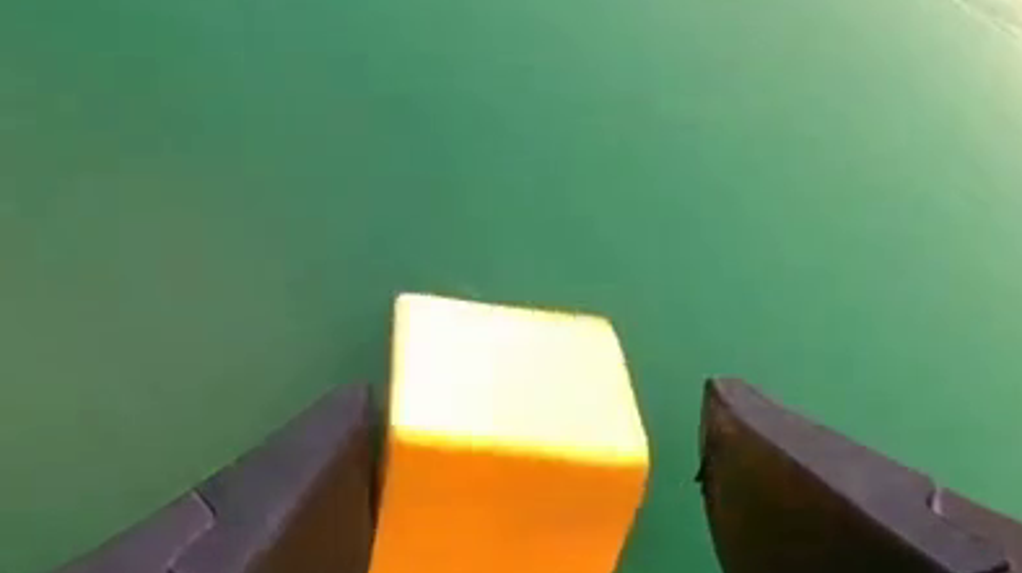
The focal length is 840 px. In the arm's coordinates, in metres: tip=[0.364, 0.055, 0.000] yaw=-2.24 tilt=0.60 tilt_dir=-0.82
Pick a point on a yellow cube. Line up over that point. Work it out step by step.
Yellow cube: pixel (504, 452)
Spot straight below the gripper: (546, 413)
Gap right in the picture ≈ -0.008 m
Gap up in the picture ≈ -0.005 m
Picture right, in the arm's axes = (cos(yaw), sin(yaw)) = (cos(-2.24), sin(-2.24)) = (-0.620, -0.784)
Picture up, in the arm's axes = (-sin(yaw), cos(yaw)) = (0.784, -0.620)
Move = gap right × picture right + gap up × picture up = -0.008 × (-0.620, -0.784) + (-0.005) × (0.784, -0.620) = (0.001, 0.009) m
Target = tip + move = (0.364, 0.055) + (0.001, 0.009) = (0.365, 0.064) m
Distance to move = √(0.001² + 0.009²) = 0.009 m
Lined up before moving (within 0.02 m)? 0.009 < 0.02, so yes
